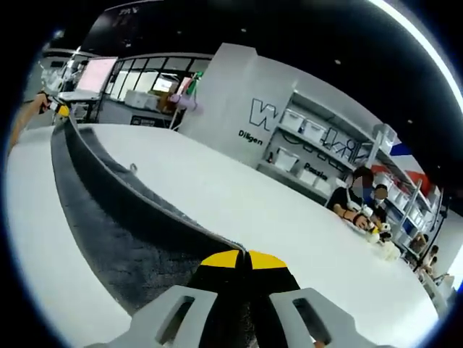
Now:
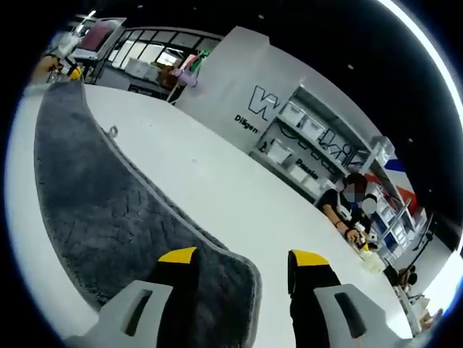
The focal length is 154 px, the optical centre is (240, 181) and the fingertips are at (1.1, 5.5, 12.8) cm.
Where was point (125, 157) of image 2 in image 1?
[148, 189]
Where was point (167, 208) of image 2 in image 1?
[193, 227]
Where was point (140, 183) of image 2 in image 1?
[165, 211]
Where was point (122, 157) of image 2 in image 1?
[146, 190]
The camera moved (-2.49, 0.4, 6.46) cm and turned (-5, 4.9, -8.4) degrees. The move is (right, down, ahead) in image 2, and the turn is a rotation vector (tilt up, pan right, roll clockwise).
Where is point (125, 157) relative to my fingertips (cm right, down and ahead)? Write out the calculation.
Same point in image 1: (148, 189)
Lens distortion: too large to triangulate
Depth by eye ≈ 20.0 cm
Right of the camera ≈ -19.0 cm
Down from the camera ≈ -3.9 cm
Offset = (right, down, depth) - fingertips = (-19.0, -3.9, 20.0) - (1.1, 5.5, 12.8) = (-20.1, -9.4, 7.2) cm
Between the fingers? no
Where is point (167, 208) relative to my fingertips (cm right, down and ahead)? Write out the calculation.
Same point in image 1: (193, 227)
Lens distortion: small
Corrected for the turn = (193, 227) rotated by (5, -4.9, 8.4) degrees = (174, 206)
Shift in x = 174 - 167 = 7 px, too small to triangulate
Depth by eye ≈ 18.1 cm
Right of the camera ≈ -9.4 cm
Down from the camera ≈ 3.5 cm
Offset = (right, down, depth) - fingertips = (-9.4, 3.5, 18.1) - (1.1, 5.5, 12.8) = (-10.5, -2.0, 5.3) cm
Between the fingers? no
